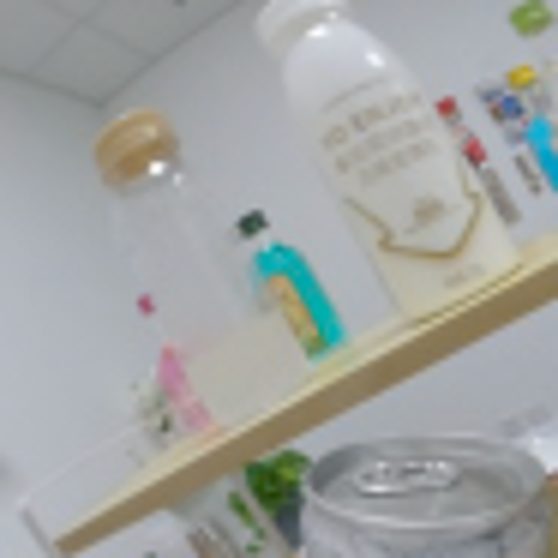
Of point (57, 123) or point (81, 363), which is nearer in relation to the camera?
point (81, 363)

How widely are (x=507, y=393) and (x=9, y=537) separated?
175.8cm

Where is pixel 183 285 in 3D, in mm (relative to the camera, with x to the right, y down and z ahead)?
(-39, 2, 211)

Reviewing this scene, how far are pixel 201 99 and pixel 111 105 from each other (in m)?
0.50

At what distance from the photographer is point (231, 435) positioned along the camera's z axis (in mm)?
188

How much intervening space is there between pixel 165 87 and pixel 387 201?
233.8 centimetres

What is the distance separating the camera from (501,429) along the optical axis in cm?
184.2

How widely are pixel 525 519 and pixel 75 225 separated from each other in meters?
1.87

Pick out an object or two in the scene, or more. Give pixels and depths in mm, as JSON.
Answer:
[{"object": "shelf", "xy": [531, 291], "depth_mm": 151}]

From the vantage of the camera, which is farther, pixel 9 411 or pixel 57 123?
pixel 57 123

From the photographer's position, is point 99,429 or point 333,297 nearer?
point 99,429

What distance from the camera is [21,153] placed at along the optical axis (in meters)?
1.63

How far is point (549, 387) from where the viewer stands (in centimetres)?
179.2

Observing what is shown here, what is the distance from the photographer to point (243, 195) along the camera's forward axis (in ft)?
7.08

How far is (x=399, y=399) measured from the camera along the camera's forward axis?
198.0cm

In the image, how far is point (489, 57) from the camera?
6.033ft

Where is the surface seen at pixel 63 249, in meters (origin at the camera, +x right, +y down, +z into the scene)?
(-0.721, -0.120, 1.628)

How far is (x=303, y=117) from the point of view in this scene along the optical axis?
0.20 m
